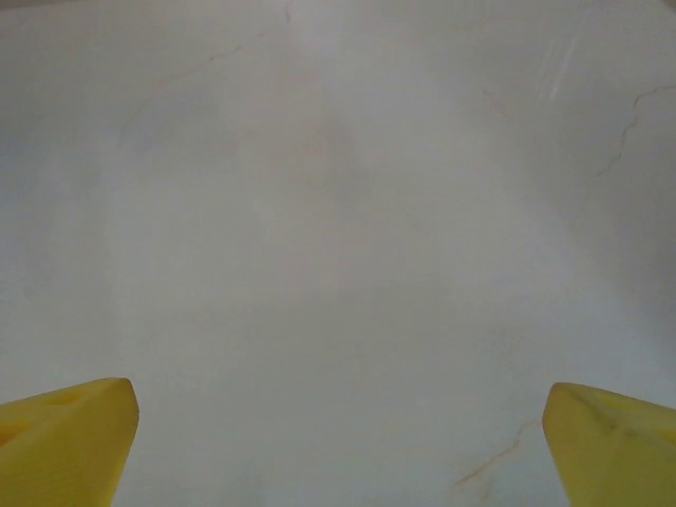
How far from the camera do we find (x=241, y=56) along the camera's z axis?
275mm

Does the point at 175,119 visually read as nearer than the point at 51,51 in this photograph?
Yes

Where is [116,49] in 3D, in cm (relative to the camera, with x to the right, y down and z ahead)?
(-15.6, -14.5, 29.2)

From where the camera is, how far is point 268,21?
0.30 m

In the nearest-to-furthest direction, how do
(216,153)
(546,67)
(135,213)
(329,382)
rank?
(329,382) → (135,213) → (216,153) → (546,67)

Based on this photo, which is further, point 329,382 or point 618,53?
point 618,53

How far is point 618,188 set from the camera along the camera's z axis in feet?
0.61

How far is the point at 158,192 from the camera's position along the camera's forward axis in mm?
207

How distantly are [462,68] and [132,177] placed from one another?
199mm

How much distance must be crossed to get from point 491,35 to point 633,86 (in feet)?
0.29

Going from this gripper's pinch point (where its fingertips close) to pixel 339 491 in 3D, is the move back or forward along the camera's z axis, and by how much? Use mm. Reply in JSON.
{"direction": "forward", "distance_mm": 33}

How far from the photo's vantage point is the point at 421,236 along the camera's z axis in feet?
0.59

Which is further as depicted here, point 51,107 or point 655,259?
point 51,107

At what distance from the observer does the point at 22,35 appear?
0.31 metres

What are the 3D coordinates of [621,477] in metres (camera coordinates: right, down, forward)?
(0.049, 0.039, 0.071)

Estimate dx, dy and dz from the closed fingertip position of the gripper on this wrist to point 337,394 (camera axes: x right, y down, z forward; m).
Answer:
(-0.001, 0.015, 0.050)

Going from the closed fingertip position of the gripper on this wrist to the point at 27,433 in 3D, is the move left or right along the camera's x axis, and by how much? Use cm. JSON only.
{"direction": "left", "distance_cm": 5.2}

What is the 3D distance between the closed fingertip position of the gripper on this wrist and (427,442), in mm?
55

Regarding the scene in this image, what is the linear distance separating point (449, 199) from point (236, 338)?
0.11 meters

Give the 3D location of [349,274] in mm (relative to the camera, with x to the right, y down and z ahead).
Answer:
(5, 8, 171)

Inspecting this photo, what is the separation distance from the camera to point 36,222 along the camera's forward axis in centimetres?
20.1

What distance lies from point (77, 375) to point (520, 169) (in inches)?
8.18

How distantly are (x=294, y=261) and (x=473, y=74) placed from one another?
16.3 cm

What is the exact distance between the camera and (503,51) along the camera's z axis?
25.6 centimetres

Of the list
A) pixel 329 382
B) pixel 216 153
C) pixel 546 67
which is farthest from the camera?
pixel 546 67

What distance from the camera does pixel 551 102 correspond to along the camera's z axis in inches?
8.76

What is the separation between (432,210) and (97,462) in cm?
15.1
